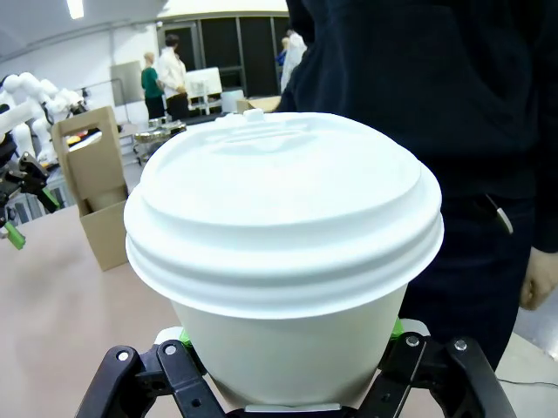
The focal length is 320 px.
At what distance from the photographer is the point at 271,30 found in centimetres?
621.7

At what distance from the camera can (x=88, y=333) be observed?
0.993 feet

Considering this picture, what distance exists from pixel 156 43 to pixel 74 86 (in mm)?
1799

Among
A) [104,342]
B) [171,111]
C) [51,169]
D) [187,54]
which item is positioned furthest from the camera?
[187,54]

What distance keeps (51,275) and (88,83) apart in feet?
19.78

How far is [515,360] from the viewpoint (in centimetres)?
107.2

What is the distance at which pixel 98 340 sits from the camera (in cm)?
29.2

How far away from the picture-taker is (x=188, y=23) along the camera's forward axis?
17.603ft

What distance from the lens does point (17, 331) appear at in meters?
0.30

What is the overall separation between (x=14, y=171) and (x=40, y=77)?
6.13 meters

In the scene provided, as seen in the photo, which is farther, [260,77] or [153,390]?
[260,77]

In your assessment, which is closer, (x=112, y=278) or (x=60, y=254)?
(x=112, y=278)

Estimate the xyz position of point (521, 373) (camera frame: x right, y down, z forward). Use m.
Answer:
(1.096, 0.708, 1.000)

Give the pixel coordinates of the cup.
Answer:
(283, 252)

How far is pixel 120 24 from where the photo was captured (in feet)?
15.43

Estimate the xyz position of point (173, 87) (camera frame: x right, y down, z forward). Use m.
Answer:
(-1.326, -1.629, 3.635)

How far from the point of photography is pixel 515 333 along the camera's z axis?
1207 millimetres

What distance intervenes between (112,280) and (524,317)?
1809 mm
